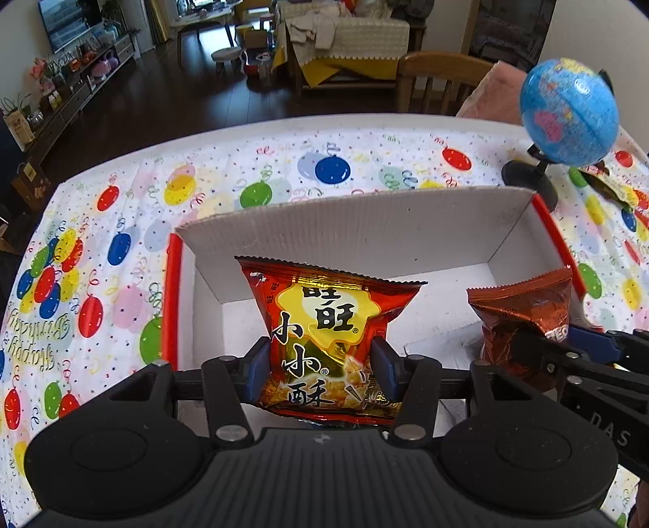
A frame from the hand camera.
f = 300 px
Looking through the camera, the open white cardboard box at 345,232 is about 209 millimetres away.
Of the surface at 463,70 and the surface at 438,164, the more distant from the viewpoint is the surface at 463,70.
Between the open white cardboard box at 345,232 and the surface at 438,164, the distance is 229 millimetres.
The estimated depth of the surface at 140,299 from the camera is 263 millimetres.
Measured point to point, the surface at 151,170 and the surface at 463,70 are 712 millimetres apart.
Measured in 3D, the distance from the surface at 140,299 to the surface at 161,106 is 2300 millimetres.
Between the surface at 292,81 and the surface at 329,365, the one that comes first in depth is the surface at 329,365.
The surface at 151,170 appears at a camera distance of 359 millimetres.
